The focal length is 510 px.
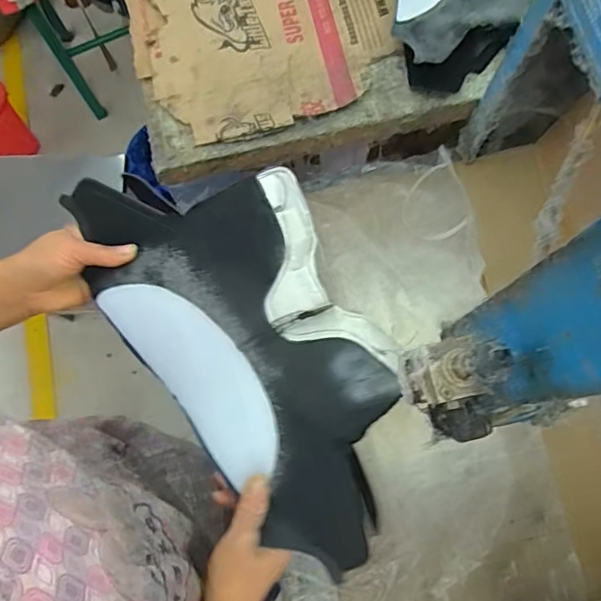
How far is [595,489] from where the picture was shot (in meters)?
0.633

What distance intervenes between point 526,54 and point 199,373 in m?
0.463

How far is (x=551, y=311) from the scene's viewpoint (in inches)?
8.56

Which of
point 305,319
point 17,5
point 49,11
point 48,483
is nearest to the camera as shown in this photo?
point 48,483

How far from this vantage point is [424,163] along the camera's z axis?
738 millimetres

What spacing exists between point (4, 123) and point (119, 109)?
0.994ft

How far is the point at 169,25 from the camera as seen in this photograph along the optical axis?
710mm

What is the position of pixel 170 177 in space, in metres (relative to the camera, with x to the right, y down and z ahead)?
(-0.170, -0.160, 0.666)

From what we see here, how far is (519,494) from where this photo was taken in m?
0.618

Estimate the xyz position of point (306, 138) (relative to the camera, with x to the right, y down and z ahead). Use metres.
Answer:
(0.007, -0.210, 0.660)

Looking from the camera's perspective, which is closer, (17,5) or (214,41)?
(214,41)

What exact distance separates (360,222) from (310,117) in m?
0.159

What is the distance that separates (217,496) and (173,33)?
23.98 inches

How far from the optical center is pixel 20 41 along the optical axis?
144.0 centimetres

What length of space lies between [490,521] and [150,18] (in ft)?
2.624

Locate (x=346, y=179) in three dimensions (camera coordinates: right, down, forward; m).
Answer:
(0.067, -0.176, 0.746)

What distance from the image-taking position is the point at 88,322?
4.312ft

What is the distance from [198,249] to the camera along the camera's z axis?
1.480ft

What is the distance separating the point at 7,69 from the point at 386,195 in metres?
1.368

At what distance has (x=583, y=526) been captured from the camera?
25.58 inches

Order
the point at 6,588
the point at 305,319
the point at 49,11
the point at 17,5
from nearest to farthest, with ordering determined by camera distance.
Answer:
the point at 6,588 → the point at 305,319 → the point at 17,5 → the point at 49,11

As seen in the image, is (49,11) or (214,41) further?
(49,11)

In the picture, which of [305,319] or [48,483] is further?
[305,319]
